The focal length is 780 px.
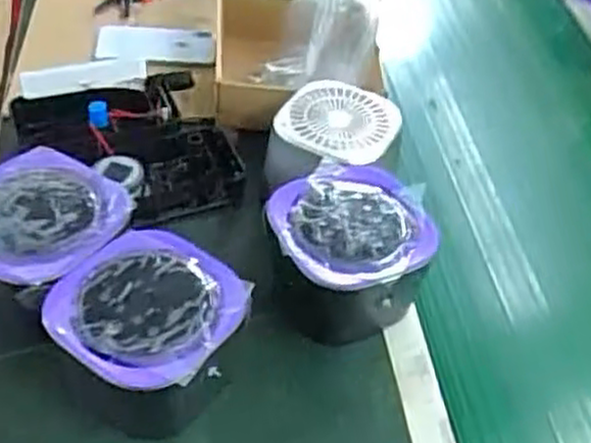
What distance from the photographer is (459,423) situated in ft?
3.504

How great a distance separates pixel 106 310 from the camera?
62.7 centimetres

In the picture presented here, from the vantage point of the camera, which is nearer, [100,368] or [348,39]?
[100,368]

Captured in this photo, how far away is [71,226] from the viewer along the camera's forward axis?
684mm

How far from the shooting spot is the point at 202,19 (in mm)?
1079

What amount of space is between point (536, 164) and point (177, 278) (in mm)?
637

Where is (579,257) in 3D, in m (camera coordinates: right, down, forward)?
(0.387, 0.049, 1.049)

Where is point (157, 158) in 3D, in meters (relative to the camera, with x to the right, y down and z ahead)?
(-0.153, -0.070, 0.869)

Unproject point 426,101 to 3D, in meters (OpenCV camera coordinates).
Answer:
(0.182, -0.167, 1.075)

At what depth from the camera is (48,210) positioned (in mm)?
688

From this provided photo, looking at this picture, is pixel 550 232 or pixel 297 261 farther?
pixel 550 232

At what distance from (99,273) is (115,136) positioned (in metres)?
0.247

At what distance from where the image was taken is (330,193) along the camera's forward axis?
0.744 metres

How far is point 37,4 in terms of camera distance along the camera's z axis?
105.4cm

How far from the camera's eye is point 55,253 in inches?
26.17

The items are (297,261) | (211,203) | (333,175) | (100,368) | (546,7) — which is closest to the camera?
(100,368)

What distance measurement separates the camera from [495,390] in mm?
1064

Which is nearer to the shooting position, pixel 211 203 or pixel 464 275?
pixel 211 203

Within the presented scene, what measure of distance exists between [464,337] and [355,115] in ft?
1.304

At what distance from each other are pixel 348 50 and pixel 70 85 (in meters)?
0.327

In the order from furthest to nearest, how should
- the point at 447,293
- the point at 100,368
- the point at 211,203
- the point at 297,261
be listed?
the point at 447,293, the point at 211,203, the point at 297,261, the point at 100,368

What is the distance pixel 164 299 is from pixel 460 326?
54.1 centimetres

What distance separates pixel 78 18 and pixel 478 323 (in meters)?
0.700
